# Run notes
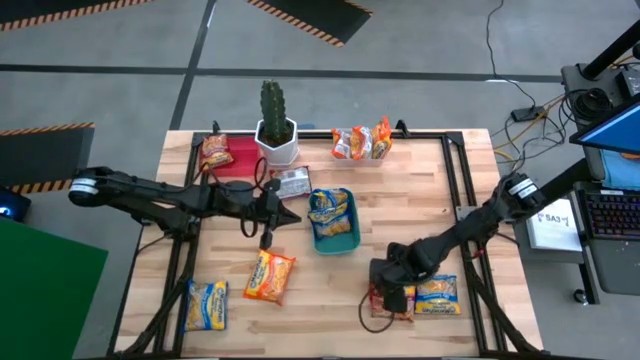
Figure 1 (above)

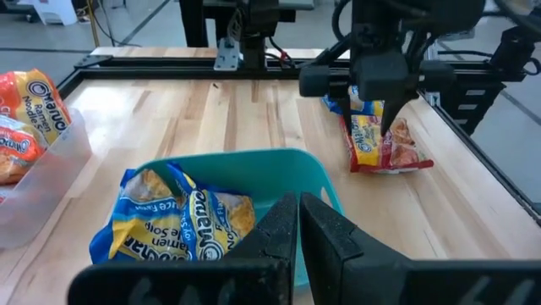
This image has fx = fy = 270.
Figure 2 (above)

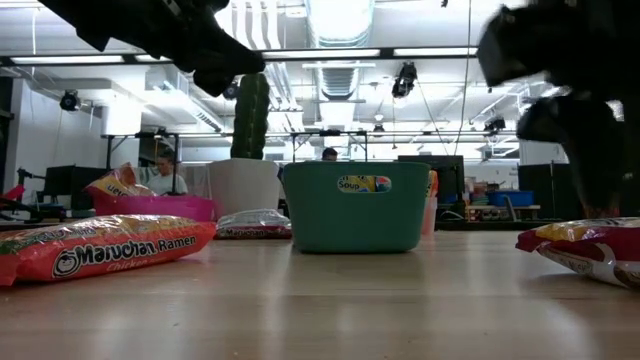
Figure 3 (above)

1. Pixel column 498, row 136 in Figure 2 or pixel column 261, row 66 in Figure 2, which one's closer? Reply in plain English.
Pixel column 261, row 66 in Figure 2 is in front.
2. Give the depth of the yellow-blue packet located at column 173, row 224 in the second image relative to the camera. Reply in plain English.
It's roughly 23.8 cm from the lens.
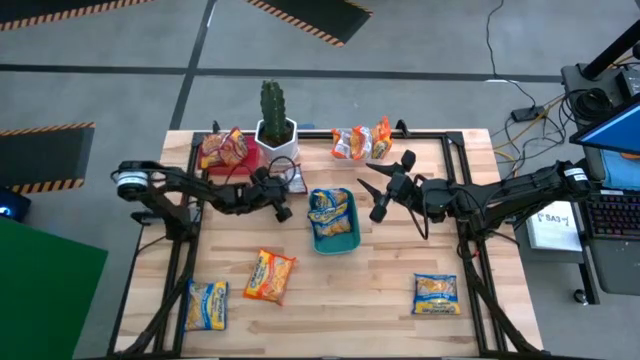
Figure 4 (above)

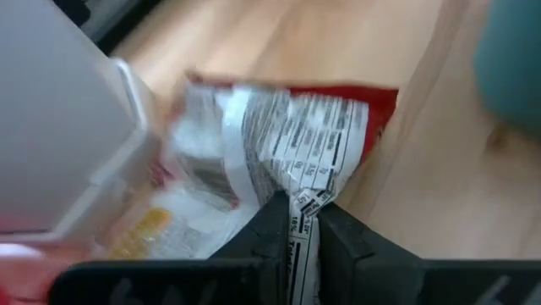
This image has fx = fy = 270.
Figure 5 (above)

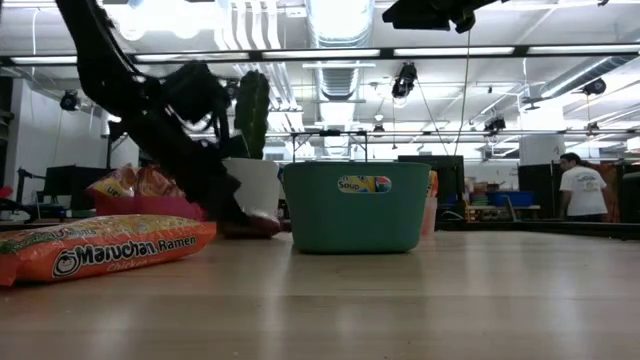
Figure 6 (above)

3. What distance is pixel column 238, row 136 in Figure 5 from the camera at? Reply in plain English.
About 11.3 cm.
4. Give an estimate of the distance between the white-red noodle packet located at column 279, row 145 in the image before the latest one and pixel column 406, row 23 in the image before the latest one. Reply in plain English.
I get 13.2 cm.
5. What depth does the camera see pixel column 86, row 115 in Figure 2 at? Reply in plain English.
Approximately 48.2 cm.
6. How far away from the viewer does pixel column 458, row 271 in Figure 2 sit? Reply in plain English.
About 3.5 cm.
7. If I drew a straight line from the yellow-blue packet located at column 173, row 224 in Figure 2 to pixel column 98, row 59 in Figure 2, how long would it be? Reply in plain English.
Close to 54.9 cm.
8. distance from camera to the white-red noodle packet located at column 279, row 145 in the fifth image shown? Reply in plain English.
Depth: 11.0 cm.
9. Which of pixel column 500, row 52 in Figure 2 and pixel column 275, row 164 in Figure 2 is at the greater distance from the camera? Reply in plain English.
It's pixel column 500, row 52 in Figure 2.
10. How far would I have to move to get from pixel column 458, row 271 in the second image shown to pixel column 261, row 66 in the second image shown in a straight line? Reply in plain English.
Somewhere around 61.1 cm.
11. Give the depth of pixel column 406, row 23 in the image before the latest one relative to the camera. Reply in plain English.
Around 17.4 cm.
